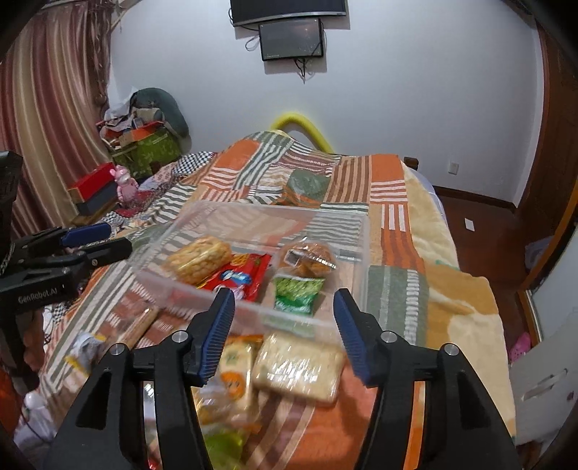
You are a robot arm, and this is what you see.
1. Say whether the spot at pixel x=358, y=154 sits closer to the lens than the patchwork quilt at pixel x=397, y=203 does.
No.
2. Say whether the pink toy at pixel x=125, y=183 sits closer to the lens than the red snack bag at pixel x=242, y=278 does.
No.
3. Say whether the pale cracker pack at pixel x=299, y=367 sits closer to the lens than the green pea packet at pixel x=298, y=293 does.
Yes.
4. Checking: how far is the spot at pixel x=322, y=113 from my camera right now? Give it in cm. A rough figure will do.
133 cm.
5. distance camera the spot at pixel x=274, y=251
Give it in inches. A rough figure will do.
13 in.
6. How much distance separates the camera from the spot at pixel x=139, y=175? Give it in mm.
1397 mm.
